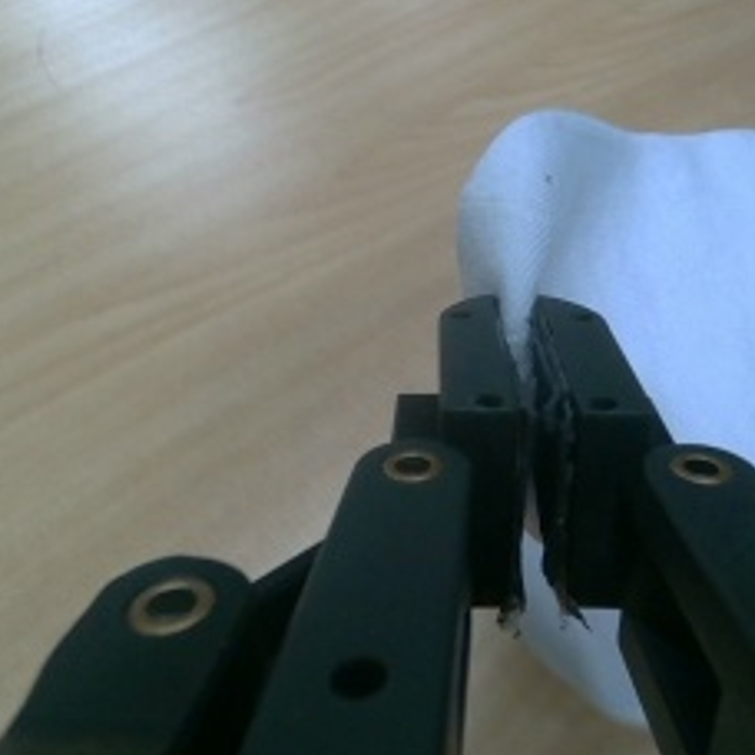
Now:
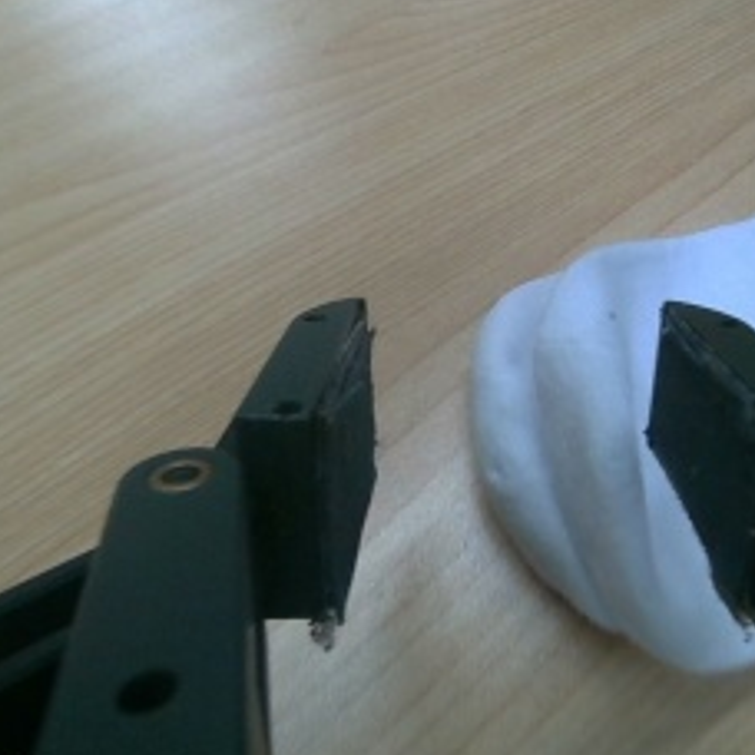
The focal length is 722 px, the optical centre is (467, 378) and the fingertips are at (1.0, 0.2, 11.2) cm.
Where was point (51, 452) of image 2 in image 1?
[111, 562]
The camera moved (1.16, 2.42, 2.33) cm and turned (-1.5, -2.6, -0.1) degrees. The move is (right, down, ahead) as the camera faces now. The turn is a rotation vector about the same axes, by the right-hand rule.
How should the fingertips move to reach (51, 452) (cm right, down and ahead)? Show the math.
Match in image 1: (111, 562)
Lens distortion: small
Corrected for the turn = (111, 562) rotated by (1.5, 2.6, 0.1) degrees = (153, 538)
Shift in x = 153 - 51 = 102 px
Pixels from centre = 153 - 467 = -314 px
Depth = (focal length * move right - pixels from centre * move ahead) / shift = (722 * 1.16 - (-314) * 2.33) / 102 = (837.52 - (-731.62)) / 102 = 1569.14 / 102 = 15.4 cm
Right of the camera = (x - centre x) * depth / focal length = (51 - 467) * 15.4 / 722 = -8.9 cm
Down from the camera = (y - centre y) * depth / focal length = (452 - 378) * 15.4 / 722 = 1.6 cm
From the fingertips = (right, down, depth) - fingertips = (-8.9, 1.6, 15.4) - (1.0, 0.2, 11.2) = (-9.9, 1.4, 4.2) cm
If I closed now, would that point be between the fingertips? no
